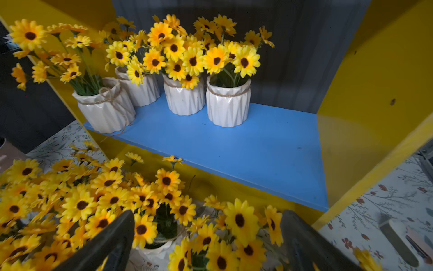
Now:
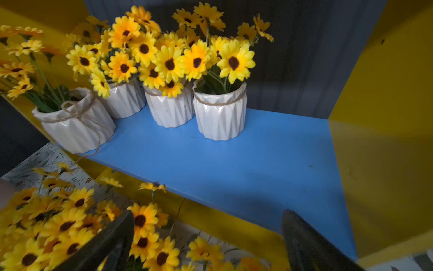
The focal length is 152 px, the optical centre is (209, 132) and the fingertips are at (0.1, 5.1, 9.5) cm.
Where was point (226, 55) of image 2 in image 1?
[239, 56]
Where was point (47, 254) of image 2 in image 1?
[95, 202]
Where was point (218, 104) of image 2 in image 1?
[228, 95]
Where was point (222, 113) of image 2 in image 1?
[231, 103]
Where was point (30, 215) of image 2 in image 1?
[75, 176]
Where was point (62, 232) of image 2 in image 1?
[107, 186]
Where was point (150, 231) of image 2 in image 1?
[175, 188]
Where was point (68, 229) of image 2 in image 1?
[111, 184]
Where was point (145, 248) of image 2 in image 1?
[171, 200]
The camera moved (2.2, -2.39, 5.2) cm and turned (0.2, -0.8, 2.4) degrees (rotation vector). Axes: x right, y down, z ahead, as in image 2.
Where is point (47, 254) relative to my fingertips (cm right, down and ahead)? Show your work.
Match in image 1: (95, 202)
Lens distortion: small
With the camera's turn undone = (95, 202) rotated by (-0.2, 0.8, -2.4) degrees = (101, 207)
Shift in x = 101 - 47 = 54 px
Pixels from centre = 101 - 209 = -108 px
Depth = (focal length · move right - pixels from centre · move ahead) / shift = (152 · 2.2 - (-108) · 5.2) / 54 = (334.4 - (-561.6)) / 54 = 896 / 54 = 16.6 cm
Right of the camera ≈ -17.8 cm
Down from the camera ≈ 12.4 cm
From the fingertips = (right, down, depth) - fingertips = (-17.8, 12.4, 16.6) - (0.1, 5.1, 9.5) = (-17.9, 7.3, 7.1) cm
If I closed now, would that point be between the fingertips? no
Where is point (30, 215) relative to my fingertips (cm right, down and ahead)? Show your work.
Match in image 1: (75, 176)
Lens distortion: small
With the camera's turn undone = (75, 176) rotated by (-0.2, 0.8, -2.4) degrees = (81, 182)
Shift in x = 81 - 30 = 51 px
Pixels from centre = 81 - 209 = -128 px
Depth = (focal length · move right - pixels from centre · move ahead) / shift = (152 · 2.2 - (-128) · 5.2) / 51 = (334.4 - (-665.6)) / 51 = 1000 / 51 = 19.6 cm
Right of the camera ≈ -23.3 cm
Down from the camera ≈ 10.0 cm
From the fingertips = (right, down, depth) - fingertips = (-23.3, 10.0, 19.6) - (0.1, 5.1, 9.5) = (-23.4, 4.9, 10.1) cm
If I closed now, would that point be between the fingertips? no
